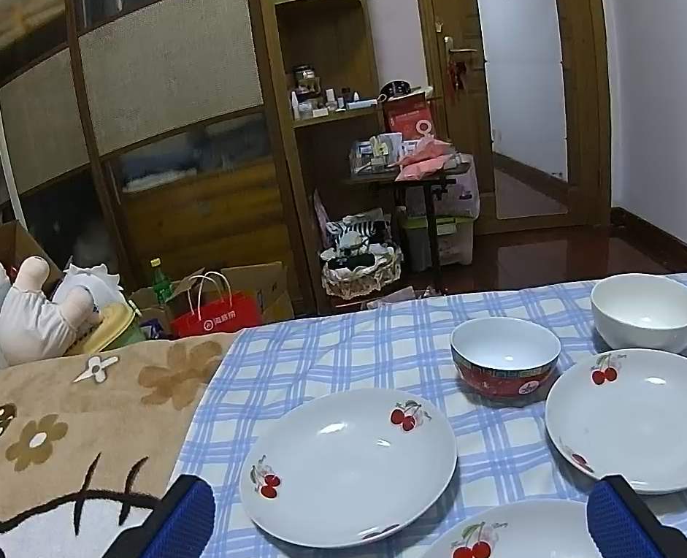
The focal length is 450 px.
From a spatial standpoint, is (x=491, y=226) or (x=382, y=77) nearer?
(x=382, y=77)

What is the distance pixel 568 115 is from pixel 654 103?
45.6cm

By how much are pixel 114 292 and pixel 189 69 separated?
770 mm

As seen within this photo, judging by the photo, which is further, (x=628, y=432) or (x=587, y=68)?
(x=587, y=68)

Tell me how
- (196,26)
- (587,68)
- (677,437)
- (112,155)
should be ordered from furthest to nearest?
(587,68) → (112,155) → (196,26) → (677,437)

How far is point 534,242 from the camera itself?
201.6 cm

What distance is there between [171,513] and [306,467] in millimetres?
324

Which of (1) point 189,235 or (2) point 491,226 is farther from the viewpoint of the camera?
(2) point 491,226

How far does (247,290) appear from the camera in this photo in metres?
1.33

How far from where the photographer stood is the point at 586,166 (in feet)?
6.54

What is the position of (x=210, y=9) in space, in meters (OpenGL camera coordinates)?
(-0.459, 0.902, -1.252)

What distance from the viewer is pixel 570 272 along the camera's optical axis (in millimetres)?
1667

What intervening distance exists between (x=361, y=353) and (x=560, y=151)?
2.00 meters

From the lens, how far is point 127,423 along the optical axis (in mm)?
502

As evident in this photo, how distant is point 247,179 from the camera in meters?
1.54

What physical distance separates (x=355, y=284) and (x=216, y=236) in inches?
21.97

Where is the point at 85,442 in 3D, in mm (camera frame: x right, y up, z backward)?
(-340, -191, -483)

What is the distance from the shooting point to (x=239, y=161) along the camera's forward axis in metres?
1.53

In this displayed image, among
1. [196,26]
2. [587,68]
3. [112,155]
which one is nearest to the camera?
[196,26]

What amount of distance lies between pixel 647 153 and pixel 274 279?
1.76 meters

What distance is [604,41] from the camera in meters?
1.74

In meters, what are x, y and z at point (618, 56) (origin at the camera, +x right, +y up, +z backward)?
(1.305, 1.193, -1.761)

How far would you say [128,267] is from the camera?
1613 millimetres
